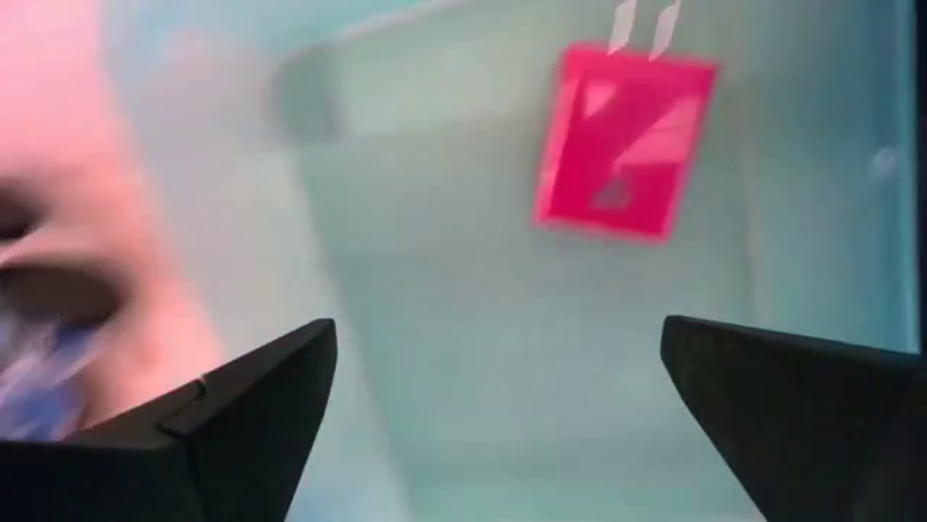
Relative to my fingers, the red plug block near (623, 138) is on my right.
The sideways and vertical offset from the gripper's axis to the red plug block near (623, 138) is 39mm to the right and 40mm up.
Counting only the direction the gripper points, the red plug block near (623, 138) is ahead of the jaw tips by 52mm.
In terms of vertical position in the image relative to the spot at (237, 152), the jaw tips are further down.
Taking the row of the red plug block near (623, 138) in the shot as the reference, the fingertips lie below it.
